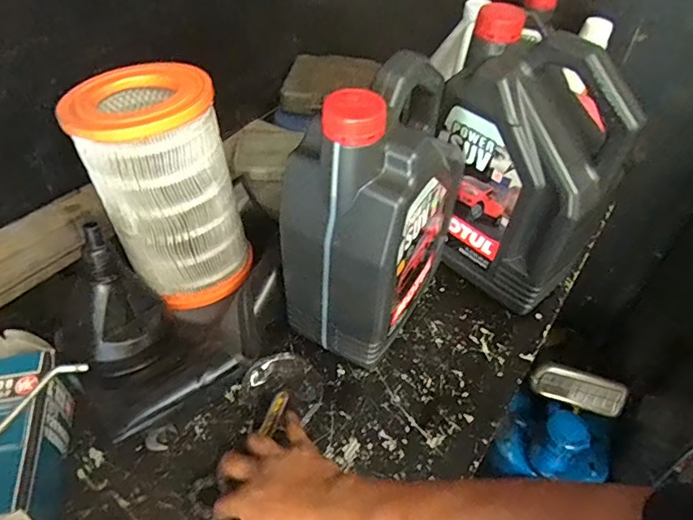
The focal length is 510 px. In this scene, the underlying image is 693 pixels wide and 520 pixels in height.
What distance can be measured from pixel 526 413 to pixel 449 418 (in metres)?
0.687

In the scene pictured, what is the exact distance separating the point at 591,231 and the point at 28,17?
2.764 ft

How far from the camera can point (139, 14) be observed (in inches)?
27.48

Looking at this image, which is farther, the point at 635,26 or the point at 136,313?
the point at 635,26

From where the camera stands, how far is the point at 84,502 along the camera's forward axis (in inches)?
20.87

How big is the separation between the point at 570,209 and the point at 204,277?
451mm

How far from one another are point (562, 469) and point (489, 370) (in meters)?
0.648

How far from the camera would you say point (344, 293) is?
549 mm

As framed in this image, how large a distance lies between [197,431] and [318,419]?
14.0 centimetres

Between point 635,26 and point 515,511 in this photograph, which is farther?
point 635,26

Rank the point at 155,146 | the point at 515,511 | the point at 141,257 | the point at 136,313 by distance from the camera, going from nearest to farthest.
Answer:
the point at 515,511
the point at 155,146
the point at 136,313
the point at 141,257

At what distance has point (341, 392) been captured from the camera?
2.056ft

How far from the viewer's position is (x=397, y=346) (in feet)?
2.218

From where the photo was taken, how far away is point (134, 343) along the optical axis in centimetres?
57.0

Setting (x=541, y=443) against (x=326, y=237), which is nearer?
(x=326, y=237)

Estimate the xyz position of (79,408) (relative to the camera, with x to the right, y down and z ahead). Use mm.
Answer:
(-312, 173, 591)

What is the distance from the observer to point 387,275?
51.1 centimetres

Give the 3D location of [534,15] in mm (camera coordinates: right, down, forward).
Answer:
(313, -407, 841)

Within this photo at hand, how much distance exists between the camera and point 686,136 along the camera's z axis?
3.040 feet

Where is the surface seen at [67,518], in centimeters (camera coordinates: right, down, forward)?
(-28.5, 26.4, 51.8)

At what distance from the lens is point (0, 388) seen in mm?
525

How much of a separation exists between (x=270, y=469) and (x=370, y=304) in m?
0.191

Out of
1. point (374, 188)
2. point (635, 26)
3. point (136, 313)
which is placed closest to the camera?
point (374, 188)
